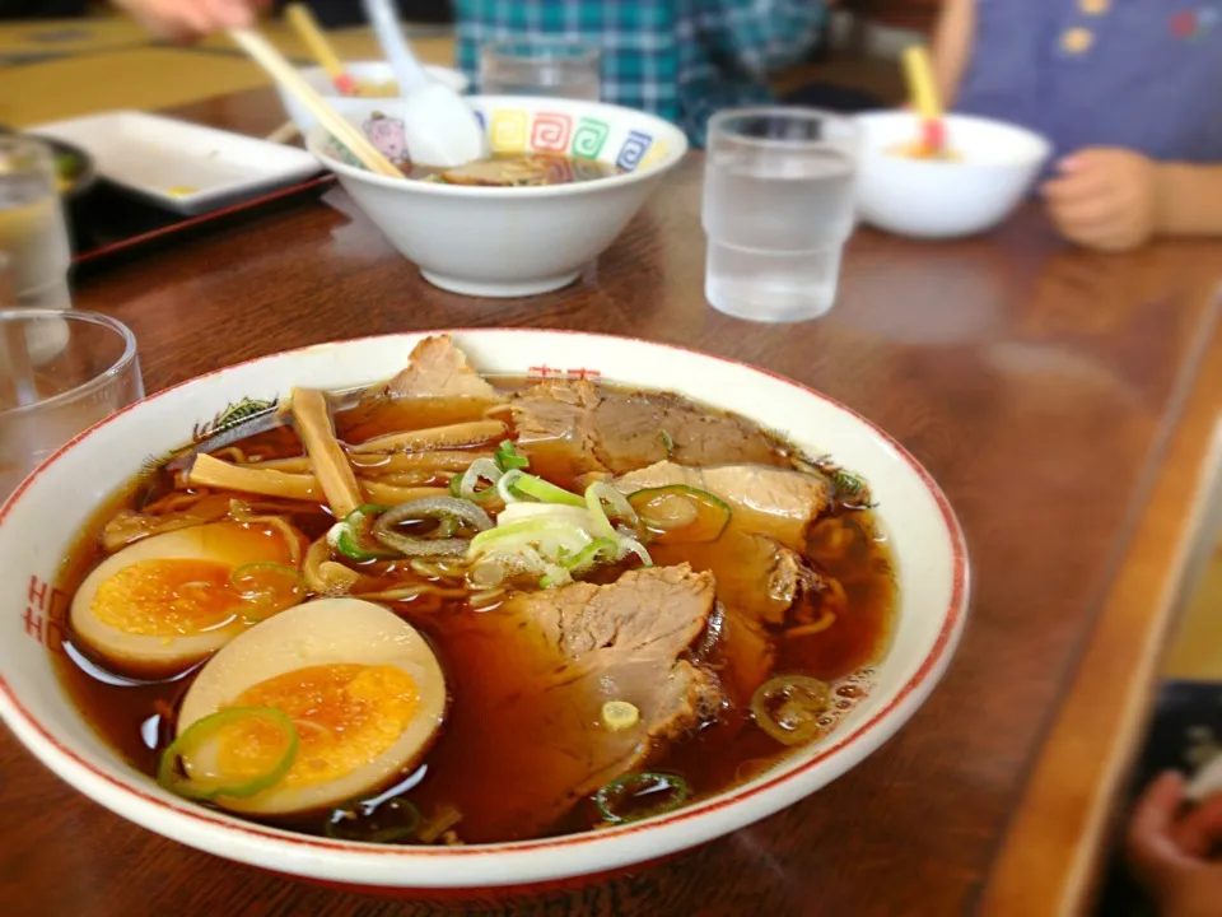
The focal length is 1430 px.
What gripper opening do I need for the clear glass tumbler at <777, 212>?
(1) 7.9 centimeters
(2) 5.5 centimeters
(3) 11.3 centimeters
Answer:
1
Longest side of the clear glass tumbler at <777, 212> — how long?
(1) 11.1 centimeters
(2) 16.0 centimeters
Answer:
1
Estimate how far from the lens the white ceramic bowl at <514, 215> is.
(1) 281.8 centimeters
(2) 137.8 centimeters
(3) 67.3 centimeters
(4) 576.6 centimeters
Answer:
3
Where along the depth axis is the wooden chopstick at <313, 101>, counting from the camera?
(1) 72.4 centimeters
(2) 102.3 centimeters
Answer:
1
